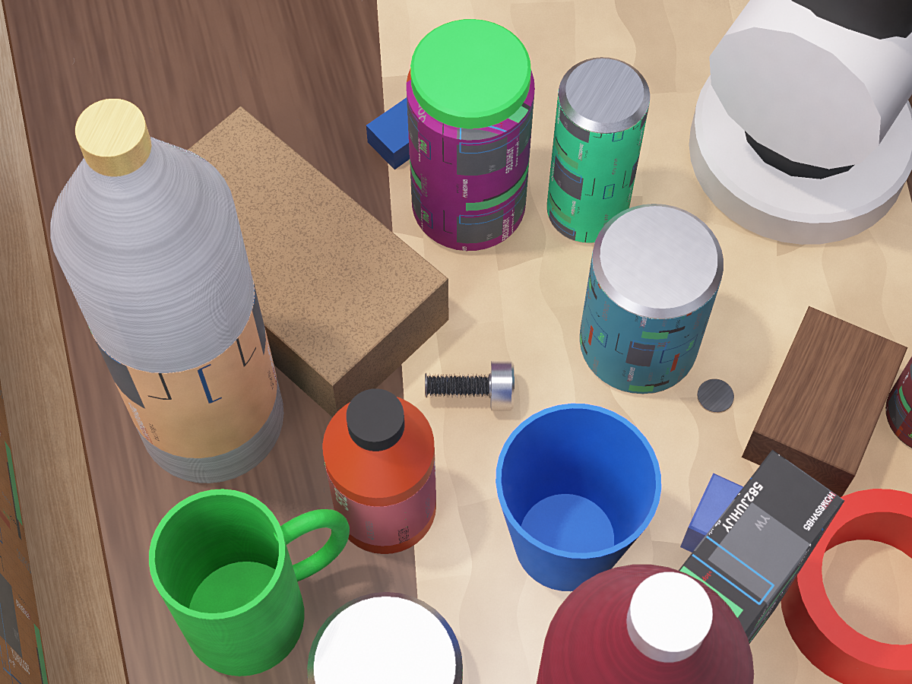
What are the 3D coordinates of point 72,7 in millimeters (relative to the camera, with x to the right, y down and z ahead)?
(-268, -234, 1087)

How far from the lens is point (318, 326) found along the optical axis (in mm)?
913

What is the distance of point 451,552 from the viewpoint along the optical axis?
91.0 centimetres

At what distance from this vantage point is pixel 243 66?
106.4cm

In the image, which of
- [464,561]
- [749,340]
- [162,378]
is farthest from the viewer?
[749,340]

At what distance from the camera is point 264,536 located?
85.0cm

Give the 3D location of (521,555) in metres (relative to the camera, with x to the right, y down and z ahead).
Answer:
(0.037, 0.120, 0.869)

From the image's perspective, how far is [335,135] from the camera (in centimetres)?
103.9

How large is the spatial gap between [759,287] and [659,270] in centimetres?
14.4

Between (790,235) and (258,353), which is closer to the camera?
(258,353)

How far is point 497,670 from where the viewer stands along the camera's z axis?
879 millimetres

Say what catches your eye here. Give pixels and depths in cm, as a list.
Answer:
- cup (575, 492): 91.8 cm

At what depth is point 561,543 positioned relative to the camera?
2.980 feet

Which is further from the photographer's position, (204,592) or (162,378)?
(204,592)

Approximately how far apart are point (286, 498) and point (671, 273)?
0.865 ft

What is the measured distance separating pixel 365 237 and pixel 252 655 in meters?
0.258

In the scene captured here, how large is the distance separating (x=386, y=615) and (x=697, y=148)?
1.208 feet

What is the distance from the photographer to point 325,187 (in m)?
0.955
